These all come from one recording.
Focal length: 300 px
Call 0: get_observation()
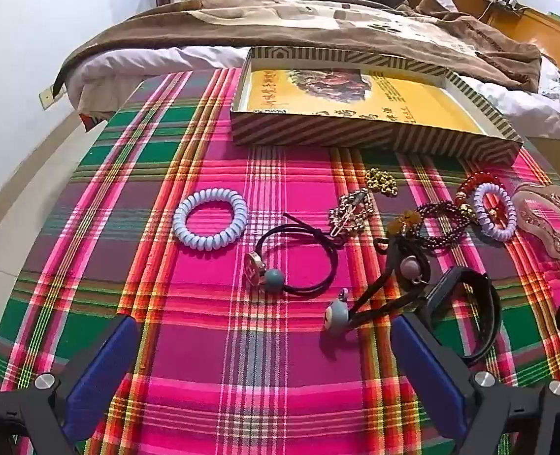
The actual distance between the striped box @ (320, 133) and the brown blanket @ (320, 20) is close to 940 millimeters.
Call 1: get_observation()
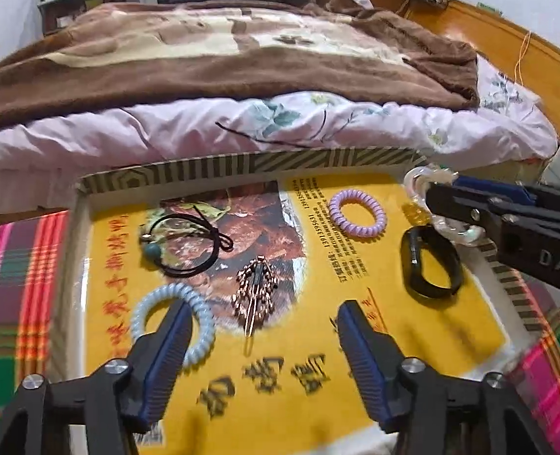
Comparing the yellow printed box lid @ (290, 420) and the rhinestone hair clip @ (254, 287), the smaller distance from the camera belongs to the yellow printed box lid.
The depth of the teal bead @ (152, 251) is 195 millimeters.
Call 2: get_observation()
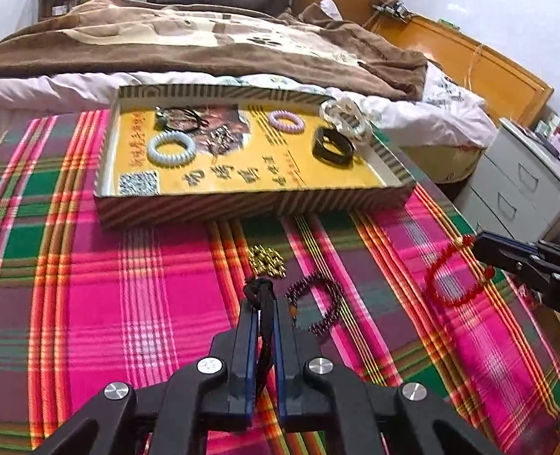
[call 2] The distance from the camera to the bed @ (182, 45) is 765 millimeters.
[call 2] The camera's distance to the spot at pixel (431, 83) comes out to 1133 millimeters.
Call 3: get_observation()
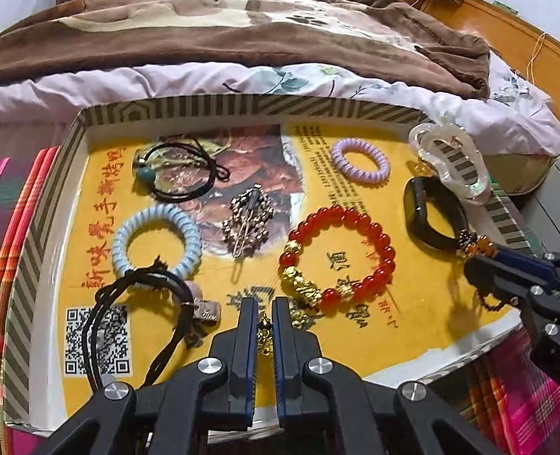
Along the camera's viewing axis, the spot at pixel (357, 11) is 1223 millimeters out.
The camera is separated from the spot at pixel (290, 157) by 235 millimeters.
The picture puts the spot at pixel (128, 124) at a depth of 218 millimeters.
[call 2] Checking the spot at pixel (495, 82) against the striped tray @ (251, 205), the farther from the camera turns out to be the spot at pixel (495, 82).
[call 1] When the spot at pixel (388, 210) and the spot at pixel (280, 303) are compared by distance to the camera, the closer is the spot at pixel (280, 303).
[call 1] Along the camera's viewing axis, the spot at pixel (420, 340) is 186 millimeters out.
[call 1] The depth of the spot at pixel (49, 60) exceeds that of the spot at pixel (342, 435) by 331 millimeters.
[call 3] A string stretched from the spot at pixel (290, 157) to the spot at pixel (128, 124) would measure 137 millimeters.
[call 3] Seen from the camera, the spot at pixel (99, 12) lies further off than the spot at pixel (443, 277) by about 338 millimeters.
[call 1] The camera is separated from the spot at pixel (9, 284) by 167 millimeters.
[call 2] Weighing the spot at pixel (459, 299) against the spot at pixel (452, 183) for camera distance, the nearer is the spot at pixel (459, 299).
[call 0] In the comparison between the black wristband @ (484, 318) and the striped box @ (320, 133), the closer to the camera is the black wristband.
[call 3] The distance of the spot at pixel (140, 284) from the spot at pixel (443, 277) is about 190 millimeters.
